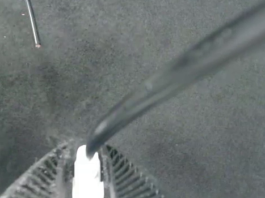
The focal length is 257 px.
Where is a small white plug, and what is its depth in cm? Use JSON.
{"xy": [86, 179], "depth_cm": 11.7}
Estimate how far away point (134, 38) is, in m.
0.225
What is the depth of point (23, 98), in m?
0.210
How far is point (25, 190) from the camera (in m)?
0.093
